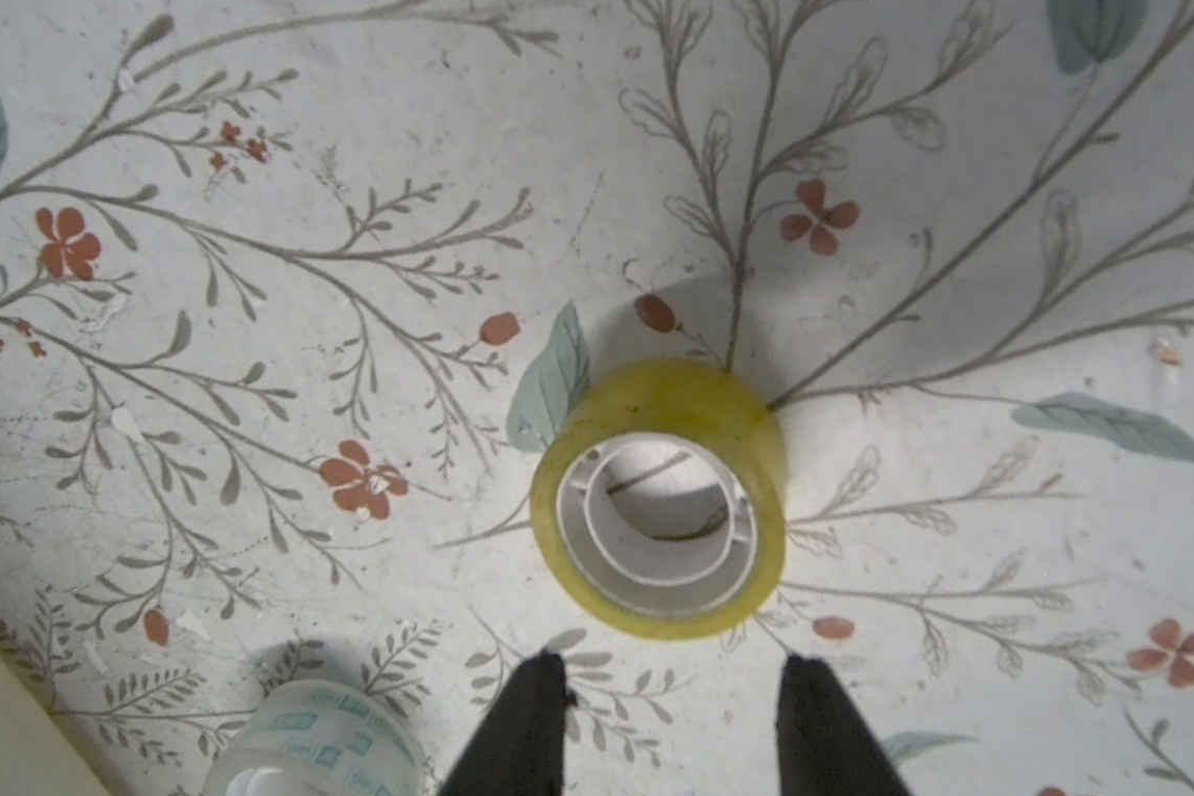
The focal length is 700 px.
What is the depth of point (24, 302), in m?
0.15
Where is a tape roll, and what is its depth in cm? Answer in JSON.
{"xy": [657, 494], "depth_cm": 14.1}
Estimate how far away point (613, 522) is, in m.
0.14
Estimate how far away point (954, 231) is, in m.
0.12
